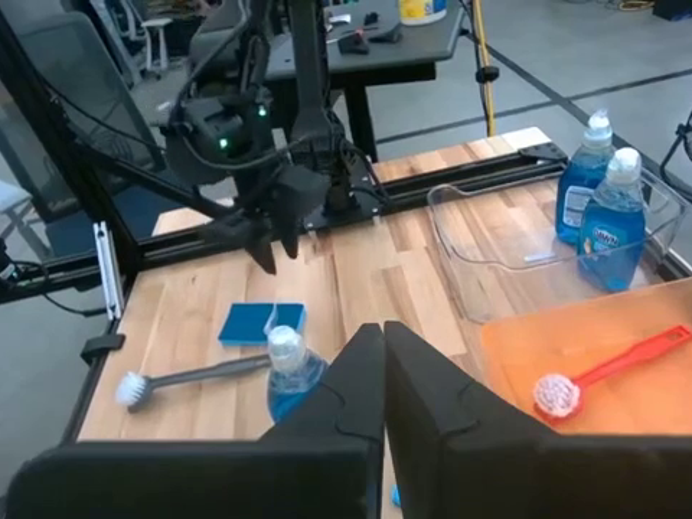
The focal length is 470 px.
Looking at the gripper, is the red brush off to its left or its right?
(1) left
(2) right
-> 2
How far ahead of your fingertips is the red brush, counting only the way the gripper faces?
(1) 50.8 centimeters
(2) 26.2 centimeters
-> 2
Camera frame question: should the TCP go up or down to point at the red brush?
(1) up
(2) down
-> 2
